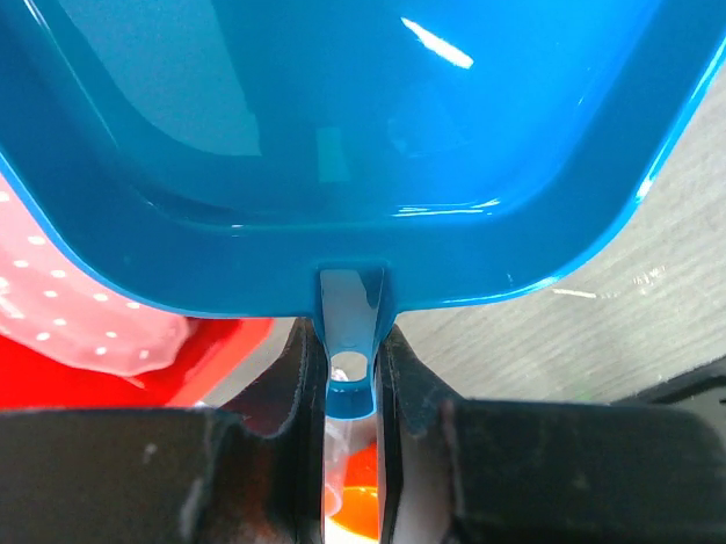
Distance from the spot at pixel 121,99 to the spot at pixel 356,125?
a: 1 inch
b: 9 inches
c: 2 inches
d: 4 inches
c
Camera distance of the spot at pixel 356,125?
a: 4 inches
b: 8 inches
a
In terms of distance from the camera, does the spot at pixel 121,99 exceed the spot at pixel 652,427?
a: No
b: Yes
b
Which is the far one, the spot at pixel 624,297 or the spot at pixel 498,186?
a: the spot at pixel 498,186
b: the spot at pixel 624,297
b
